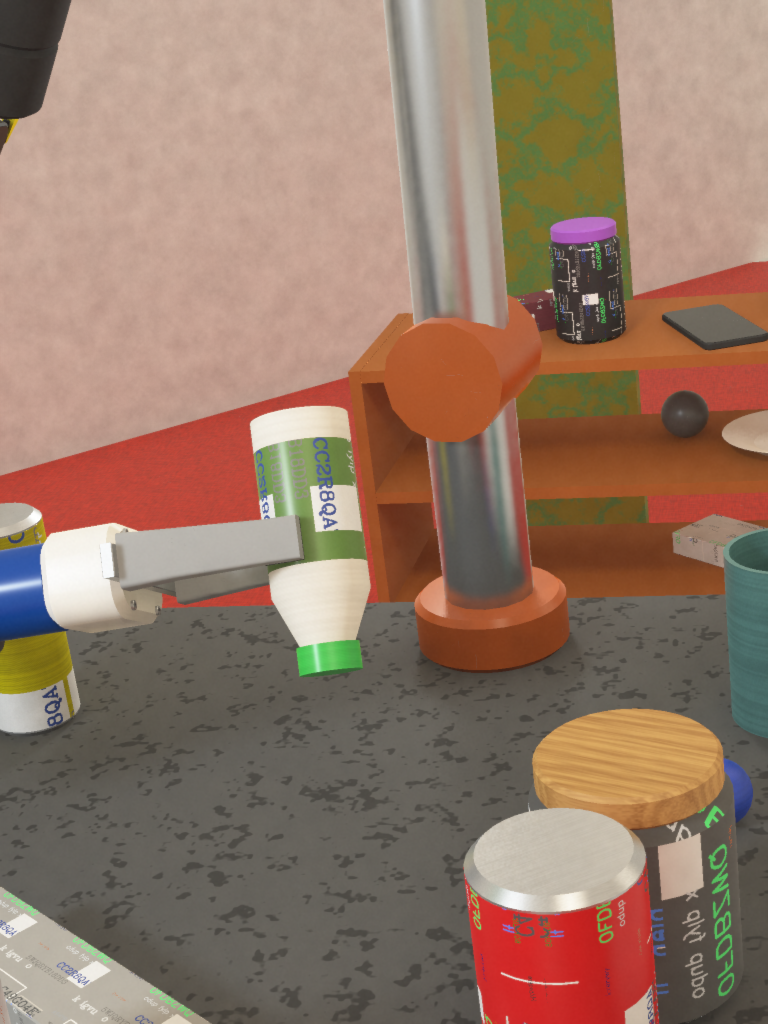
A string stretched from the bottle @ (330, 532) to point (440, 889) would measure 0.18 meters.
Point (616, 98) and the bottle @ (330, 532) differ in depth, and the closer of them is the bottle @ (330, 532).
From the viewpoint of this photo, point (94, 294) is 4.13 meters away.
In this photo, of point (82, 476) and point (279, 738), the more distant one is point (82, 476).
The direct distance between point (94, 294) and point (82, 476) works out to 0.45 meters.
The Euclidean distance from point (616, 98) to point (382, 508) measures 0.97 meters.
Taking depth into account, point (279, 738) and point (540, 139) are 1.82 meters apart.
